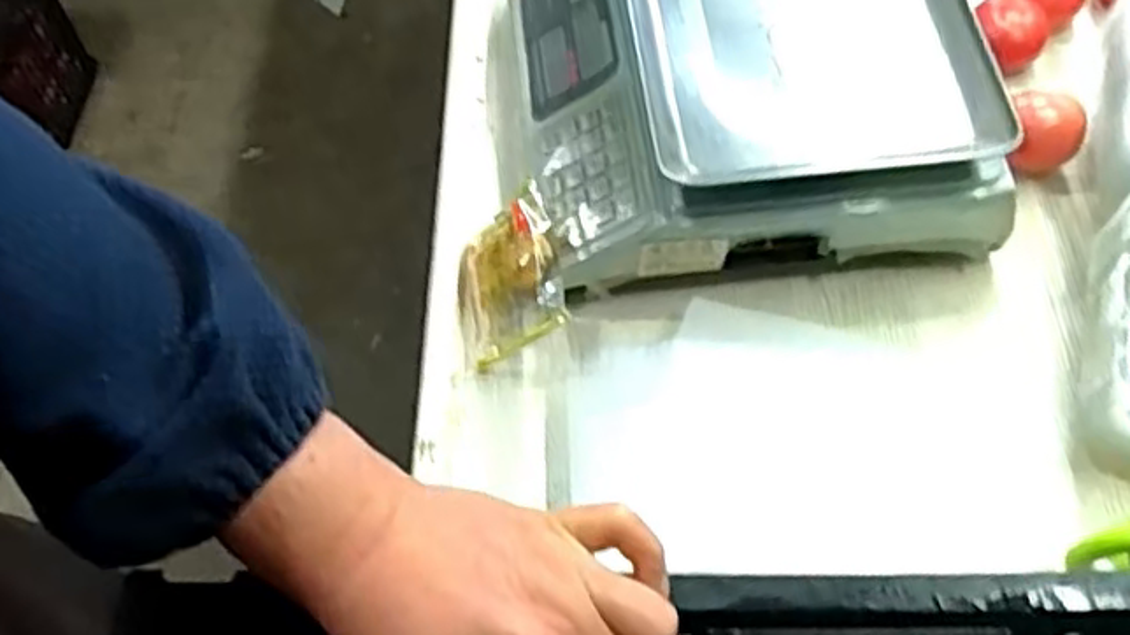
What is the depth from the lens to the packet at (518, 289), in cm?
74.2
